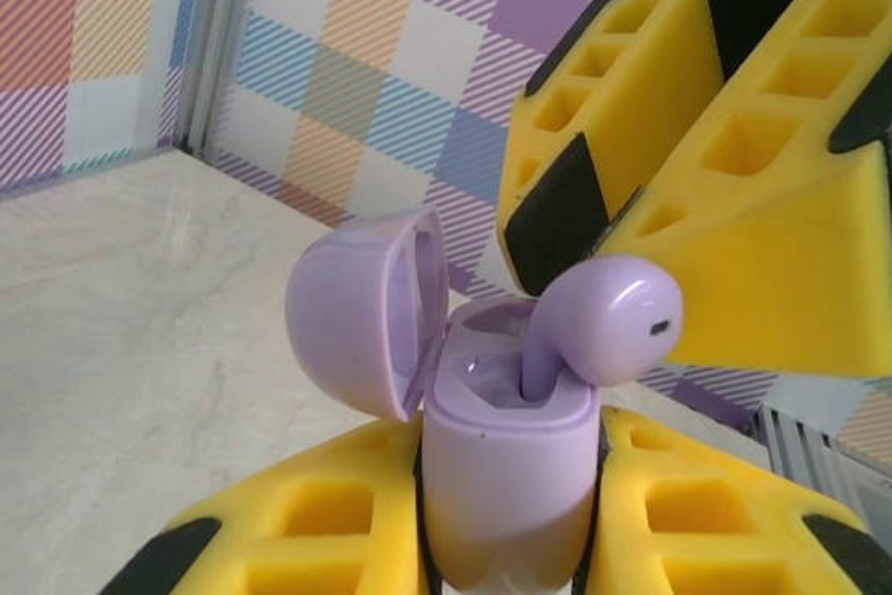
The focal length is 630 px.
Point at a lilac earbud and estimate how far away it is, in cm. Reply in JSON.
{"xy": [618, 324], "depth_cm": 6.7}
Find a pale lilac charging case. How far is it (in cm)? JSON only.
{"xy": [506, 483], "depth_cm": 6.2}
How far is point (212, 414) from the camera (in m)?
0.42
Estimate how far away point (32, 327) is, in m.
0.42
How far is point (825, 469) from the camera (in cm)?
63.0
